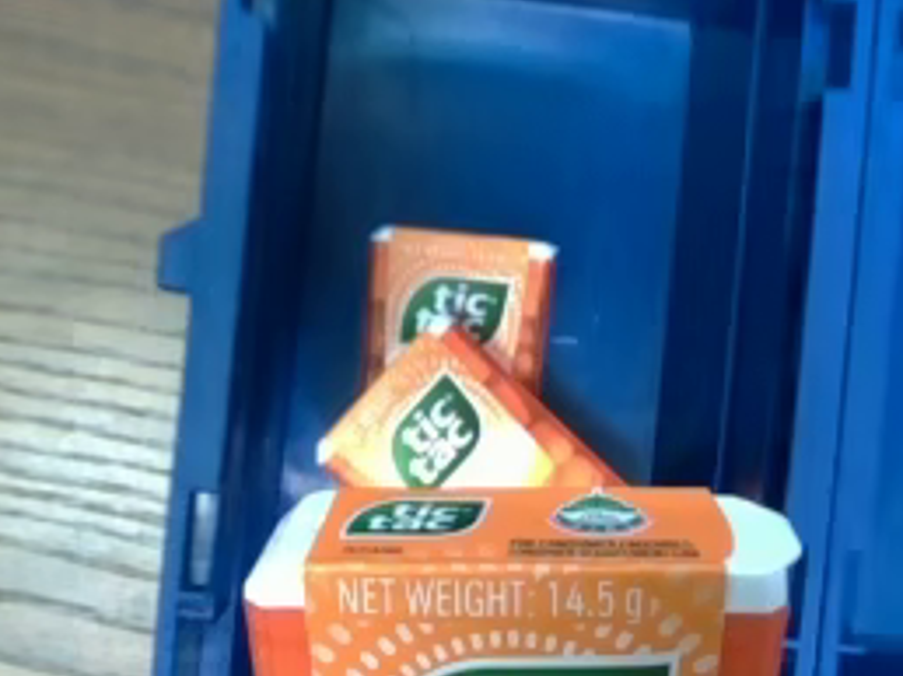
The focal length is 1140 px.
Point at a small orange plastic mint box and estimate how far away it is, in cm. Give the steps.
Pixel: (456, 278)
Opposite edges: (372, 303), (546, 314)
Span in the image = √((546 − 372)² + (314 − 303)²) = 174 px
True span ≈ 3.3 cm
Distance = focal length × true span ÷ span in the image = 1140 × 3.3 ÷ 174 = 21.6 cm
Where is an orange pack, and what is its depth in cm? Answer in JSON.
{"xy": [516, 642], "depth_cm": 6.7}
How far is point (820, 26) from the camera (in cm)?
17.4
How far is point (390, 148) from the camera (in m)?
0.242
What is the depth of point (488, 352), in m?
0.212
